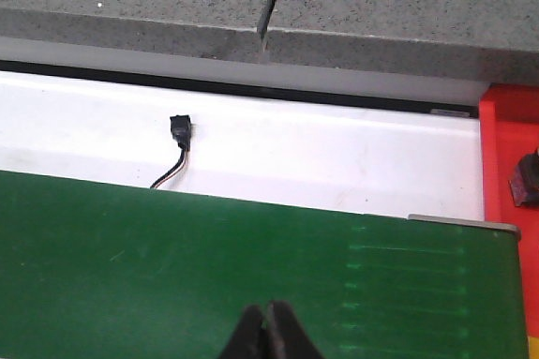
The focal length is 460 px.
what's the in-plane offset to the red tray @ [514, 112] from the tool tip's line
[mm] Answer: right by 238, then up by 5
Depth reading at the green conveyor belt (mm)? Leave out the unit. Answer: 335
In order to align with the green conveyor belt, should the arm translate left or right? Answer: left
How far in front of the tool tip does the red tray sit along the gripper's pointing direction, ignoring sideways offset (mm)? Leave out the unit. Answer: 364
